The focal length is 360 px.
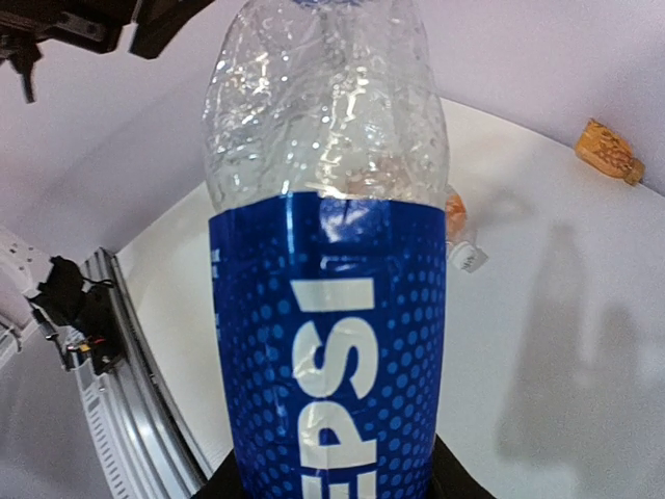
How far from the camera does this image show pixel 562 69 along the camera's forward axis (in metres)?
0.421

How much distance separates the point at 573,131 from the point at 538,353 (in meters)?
0.390

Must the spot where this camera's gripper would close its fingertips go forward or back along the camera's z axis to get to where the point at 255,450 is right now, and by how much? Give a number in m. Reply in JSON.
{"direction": "back", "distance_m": 0.038}

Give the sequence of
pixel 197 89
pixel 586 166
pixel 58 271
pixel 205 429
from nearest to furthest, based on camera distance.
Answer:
pixel 205 429
pixel 58 271
pixel 586 166
pixel 197 89

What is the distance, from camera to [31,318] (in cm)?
58.0

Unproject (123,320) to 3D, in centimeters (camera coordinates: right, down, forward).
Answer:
(-34.9, 12.0, 50.8)

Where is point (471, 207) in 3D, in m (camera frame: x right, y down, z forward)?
(0.192, -0.057, 0.470)

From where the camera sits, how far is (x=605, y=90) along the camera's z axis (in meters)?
0.382

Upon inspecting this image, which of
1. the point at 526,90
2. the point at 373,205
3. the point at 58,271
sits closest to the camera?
the point at 373,205

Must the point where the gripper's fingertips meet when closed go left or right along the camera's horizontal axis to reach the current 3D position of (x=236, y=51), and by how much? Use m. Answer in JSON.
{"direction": "left", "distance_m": 0.023}

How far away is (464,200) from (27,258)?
63.2 centimetres

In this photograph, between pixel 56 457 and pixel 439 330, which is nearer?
pixel 439 330

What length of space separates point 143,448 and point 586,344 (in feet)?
1.794

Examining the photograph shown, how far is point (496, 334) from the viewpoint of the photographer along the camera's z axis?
0.354 meters

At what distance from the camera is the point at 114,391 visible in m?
0.427

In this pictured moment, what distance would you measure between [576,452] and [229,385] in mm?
361

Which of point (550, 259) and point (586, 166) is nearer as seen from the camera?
point (550, 259)

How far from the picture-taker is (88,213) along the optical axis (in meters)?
0.603

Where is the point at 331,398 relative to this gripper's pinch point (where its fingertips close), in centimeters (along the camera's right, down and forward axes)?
(-0.2, -2.9, -4.1)

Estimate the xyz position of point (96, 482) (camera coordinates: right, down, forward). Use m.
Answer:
(-0.329, 0.324, 0.337)

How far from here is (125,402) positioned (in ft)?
1.349

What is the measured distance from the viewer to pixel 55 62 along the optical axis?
0.417 meters

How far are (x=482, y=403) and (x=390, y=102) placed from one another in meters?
0.341

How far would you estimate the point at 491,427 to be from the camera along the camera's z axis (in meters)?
0.295

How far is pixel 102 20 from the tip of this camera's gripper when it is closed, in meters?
0.239

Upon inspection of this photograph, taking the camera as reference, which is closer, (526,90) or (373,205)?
(373,205)

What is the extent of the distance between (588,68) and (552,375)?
43.2cm
